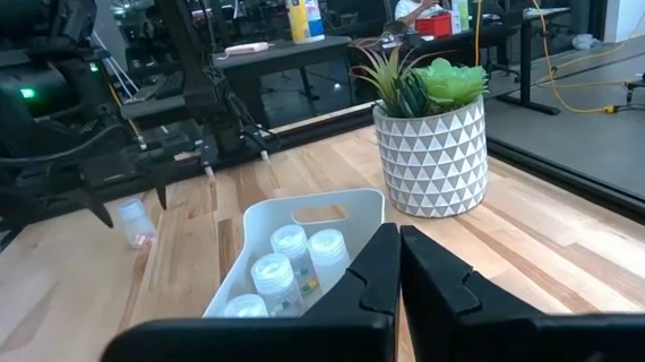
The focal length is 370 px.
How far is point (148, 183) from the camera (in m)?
0.689
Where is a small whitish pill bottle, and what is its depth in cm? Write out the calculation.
Location: (287, 236)
Edges: (282, 227), (313, 290)
Span in pixels = √((313 − 282)² + (290 − 227)²) = 70 px
True span ≈ 6.7 cm
Distance = focal length × true span ÷ span in pixels = 370 × 6.7 ÷ 70 = 35.4 cm
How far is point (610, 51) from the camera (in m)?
4.245
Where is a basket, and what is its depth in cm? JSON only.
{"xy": [269, 214], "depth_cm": 37.0}
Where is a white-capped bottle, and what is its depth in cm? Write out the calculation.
Location: (328, 248)
Edges: (314, 264), (348, 254)
Span in pixels = √((348 − 314)² + (264 − 254)²) = 35 px
True span ≈ 3.0 cm
Distance = focal length × true span ÷ span in pixels = 370 × 3.0 ÷ 35 = 31.7 cm
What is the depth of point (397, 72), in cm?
41.4
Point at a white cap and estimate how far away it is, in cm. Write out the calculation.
Location: (247, 306)
Edges: (226, 306), (265, 306)
Span in pixels = 265 − 226 = 39 px
True span ≈ 2.9 cm
Distance = focal length × true span ÷ span in pixels = 370 × 2.9 ÷ 39 = 27.5 cm
